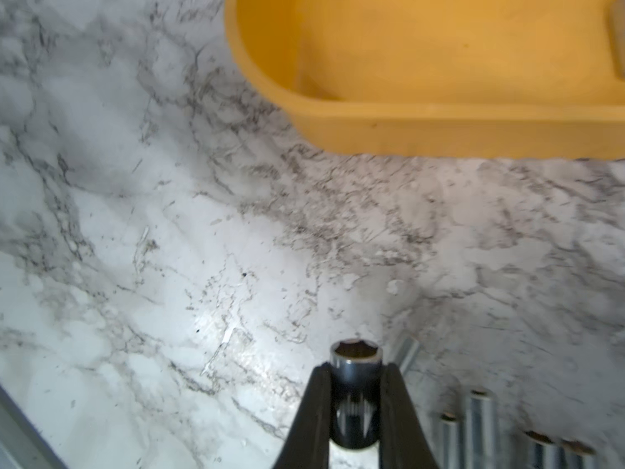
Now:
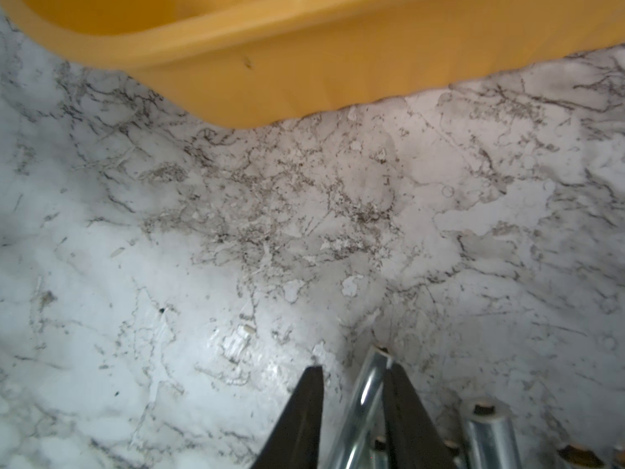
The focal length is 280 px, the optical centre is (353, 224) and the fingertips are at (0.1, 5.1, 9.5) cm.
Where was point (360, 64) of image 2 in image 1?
[439, 139]
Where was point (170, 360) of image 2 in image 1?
[245, 313]
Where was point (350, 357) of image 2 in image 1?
[384, 338]
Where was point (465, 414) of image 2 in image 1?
[464, 393]
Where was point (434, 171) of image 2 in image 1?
[468, 217]
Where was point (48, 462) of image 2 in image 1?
[132, 372]
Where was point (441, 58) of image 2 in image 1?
[491, 145]
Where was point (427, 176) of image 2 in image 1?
[462, 219]
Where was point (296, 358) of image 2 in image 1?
[344, 331]
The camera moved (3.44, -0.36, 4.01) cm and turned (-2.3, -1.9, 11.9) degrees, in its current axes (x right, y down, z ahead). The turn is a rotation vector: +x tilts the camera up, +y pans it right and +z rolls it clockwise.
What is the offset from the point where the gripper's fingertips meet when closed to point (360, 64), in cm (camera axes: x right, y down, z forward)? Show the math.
In image 1: (439, 139)
Lens distortion: small
With the camera's turn undone = (439, 139) rotated by (2.3, 1.9, -11.9) degrees = (429, 108)
Shift in x = 429 − 360 = 69 px
Pixels from centre = 429 − 353 = 76 px
Depth = (focal length × move right − pixels from centre × move ahead) / shift = (280 × 3.44 − 76 × 4.01) / 69 = (963.2 − 304.76) / 69 = 658.44 / 69 = 9.5 cm
Right of the camera ≈ 0.3 cm
Down from the camera ≈ -5.1 cm
Offset = (right, down, depth) − fingertips = (0.3, -5.1, 9.5) − (0.1, 5.1, 9.5) = (0.2, -10.2, 0.0) cm
Between the fingers? no
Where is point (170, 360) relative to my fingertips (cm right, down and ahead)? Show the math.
In image 1: (245, 313)
Lens distortion: small
With the camera's turn undone = (245, 313) rotated by (2.3, 1.9, -11.9) degrees = (276, 319)
Shift in x = 276 − 170 = 106 px
Pixels from centre = 276 − 353 = -77 px
Depth = (focal length × move right − pixels from centre × move ahead) / shift = (280 × 3.44 − (-77) × 4.01) / 106 = (963.2 − (-308.77)) / 106 = 1271.97 / 106 = 12.0 cm
Right of the camera ≈ -7.8 cm
Down from the camera ≈ 5.4 cm
Offset = (right, down, depth) − fingertips = (-7.8, 5.4, 12.0) − (0.1, 5.1, 9.5) = (-7.9, 0.3, 2.5) cm
Between the fingers? no
